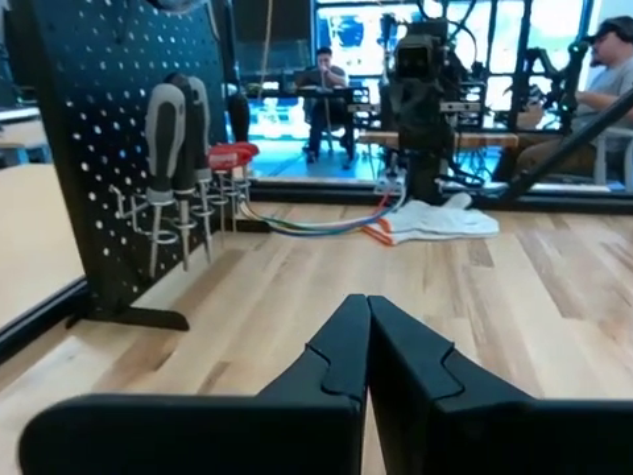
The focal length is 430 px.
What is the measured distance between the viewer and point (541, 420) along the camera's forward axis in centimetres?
3.4

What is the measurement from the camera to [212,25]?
542 millimetres

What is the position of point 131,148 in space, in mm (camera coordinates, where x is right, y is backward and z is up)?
(-175, -407, 84)

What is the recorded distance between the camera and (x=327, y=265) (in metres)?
0.473

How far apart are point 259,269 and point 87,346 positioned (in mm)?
178

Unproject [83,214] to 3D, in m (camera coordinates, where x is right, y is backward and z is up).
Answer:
(-0.195, -0.362, 0.019)

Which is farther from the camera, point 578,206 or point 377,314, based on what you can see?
point 578,206

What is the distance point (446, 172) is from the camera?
70.2 centimetres

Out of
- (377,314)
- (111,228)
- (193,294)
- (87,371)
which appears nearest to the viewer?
(377,314)

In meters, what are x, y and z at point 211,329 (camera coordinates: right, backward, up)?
(-0.092, -0.377, -0.081)

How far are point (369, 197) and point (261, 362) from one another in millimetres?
386

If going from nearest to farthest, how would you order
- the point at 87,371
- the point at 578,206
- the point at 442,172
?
1. the point at 87,371
2. the point at 578,206
3. the point at 442,172

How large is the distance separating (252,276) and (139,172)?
0.502ft

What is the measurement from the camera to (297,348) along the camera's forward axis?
0.348 m

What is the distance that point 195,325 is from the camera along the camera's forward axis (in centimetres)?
38.4

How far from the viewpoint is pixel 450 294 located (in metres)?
0.411

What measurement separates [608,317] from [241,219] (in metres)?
0.439

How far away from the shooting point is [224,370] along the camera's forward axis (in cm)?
33.0

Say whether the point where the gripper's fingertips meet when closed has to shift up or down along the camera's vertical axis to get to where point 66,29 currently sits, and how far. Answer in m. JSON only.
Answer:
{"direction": "up", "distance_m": 0.179}

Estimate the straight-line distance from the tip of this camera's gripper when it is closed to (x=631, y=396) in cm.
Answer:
28.6

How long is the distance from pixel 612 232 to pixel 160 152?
0.531 meters

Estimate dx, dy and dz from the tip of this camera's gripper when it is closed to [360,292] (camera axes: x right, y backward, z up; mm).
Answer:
(31, -312, -34)

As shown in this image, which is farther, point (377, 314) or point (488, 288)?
point (488, 288)

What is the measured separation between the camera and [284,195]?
69.5cm

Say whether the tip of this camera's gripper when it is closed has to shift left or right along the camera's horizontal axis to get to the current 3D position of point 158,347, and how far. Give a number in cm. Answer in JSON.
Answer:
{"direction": "left", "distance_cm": 14.5}

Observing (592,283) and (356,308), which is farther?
(592,283)

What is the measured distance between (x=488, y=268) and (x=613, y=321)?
0.124 metres
